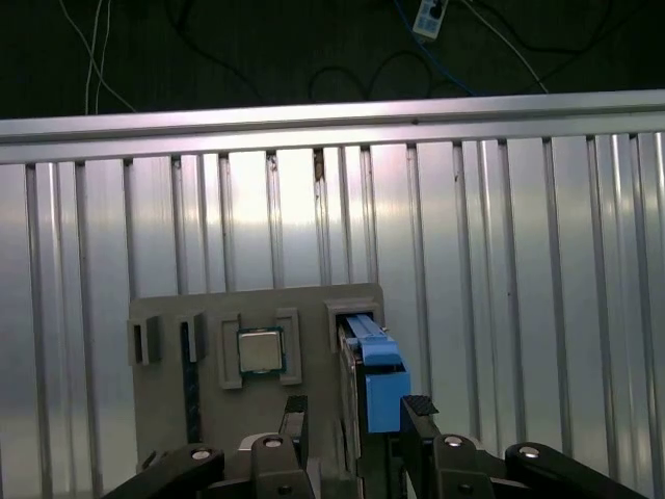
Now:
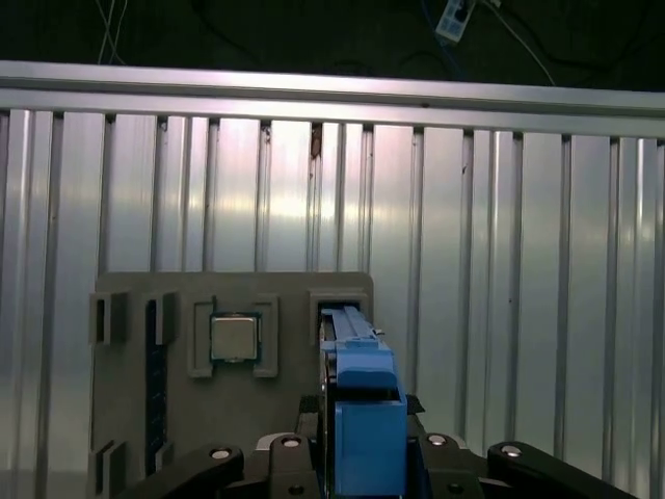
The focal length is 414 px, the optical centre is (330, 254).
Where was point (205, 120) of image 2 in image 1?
[215, 155]
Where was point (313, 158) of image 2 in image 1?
[317, 181]
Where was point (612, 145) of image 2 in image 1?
[589, 142]
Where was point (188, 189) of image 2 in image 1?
[206, 219]
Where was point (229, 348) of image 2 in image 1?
[256, 361]
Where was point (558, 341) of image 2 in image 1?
[556, 326]
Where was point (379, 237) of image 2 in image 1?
[385, 247]
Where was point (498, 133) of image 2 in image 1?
[484, 142]
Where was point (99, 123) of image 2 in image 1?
[118, 167]
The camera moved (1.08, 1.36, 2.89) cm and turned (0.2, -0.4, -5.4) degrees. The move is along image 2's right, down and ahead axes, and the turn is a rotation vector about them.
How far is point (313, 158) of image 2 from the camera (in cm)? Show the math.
Match in image 1: (317, 181)
Lens distortion: small
Corrected for the turn = (317, 181) rotated by (-0.2, 0.4, 5.4) degrees = (327, 182)
Parallax in y = 182 - 158 = 24 px
Pixels from centre = 182 - 254 = -72 px
Depth = (focal length × move down - pixels from centre × move ahead) / parallax = (414 × 1.36 - (-72) × 2.89) / 24 = (563.04 - (-208.08)) / 24 = 771.12 / 24 = 32.1 cm
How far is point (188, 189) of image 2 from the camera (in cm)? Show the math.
Match in image 1: (206, 219)
Lens distortion: small
Corrected for the turn = (206, 219) rotated by (-0.2, 0.4, 5.4) degrees = (213, 209)
Parallax in x = 213 - 188 = 25 px
Pixels from centre = 213 - 330 = -117 px
Depth = (focal length × move right - pixels from centre × move ahead) / parallax = (414 × 1.08 - (-117) × 2.89) / 25 = (447.12 - (-338.13)) / 25 = 785.25 / 25 = 31.4 cm
